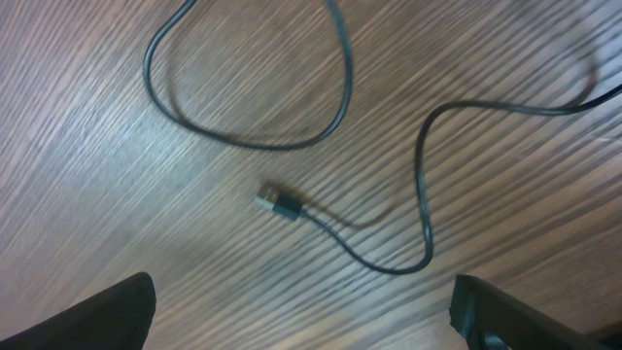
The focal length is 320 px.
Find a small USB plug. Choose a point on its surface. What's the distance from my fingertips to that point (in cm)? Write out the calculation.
Where the fingertips would meet: at (307, 290), depth: about 9.5 cm
Small USB plug: at (273, 199), depth: about 19.5 cm
Ahead = object depth - fingertip depth = 19.5 - 9.5 = 10.0 cm
Right of the fingertips: about -2.1 cm
Down from the fingertips: about -1.9 cm
Straight-line distance = sqrt(ahead^2 + right^2 + down^2) = sqrt(10.0^2 + (-2.1)^2 + (-1.9)^2) = 10.4 cm
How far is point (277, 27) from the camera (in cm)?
16.2
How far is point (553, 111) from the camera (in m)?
0.16
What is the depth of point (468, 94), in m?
0.16
